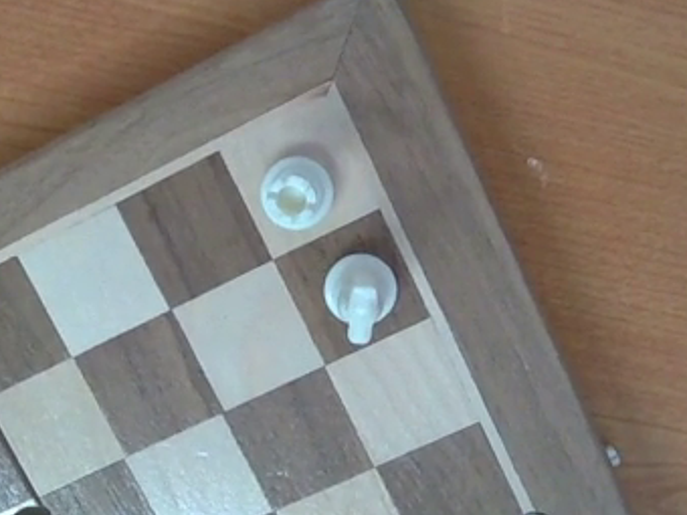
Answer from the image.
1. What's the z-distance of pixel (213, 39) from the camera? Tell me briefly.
Pixel (213, 39) sits about 22 cm away.
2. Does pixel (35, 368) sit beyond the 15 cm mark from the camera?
yes
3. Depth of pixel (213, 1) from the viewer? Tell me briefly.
22 cm.
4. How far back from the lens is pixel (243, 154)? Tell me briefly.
Around 20 cm.
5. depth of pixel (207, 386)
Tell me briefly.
I'd estimate 21 cm.
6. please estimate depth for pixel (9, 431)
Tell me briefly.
Roughly 21 cm from the viewpoint.
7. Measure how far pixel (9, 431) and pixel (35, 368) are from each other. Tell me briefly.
approx 2 cm
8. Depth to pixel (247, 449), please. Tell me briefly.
Roughly 21 cm from the viewpoint.
